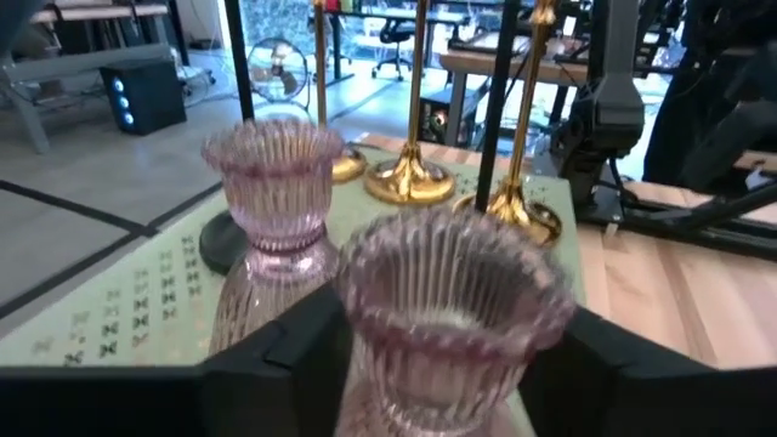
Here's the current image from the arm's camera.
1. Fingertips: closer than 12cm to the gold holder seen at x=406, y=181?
No
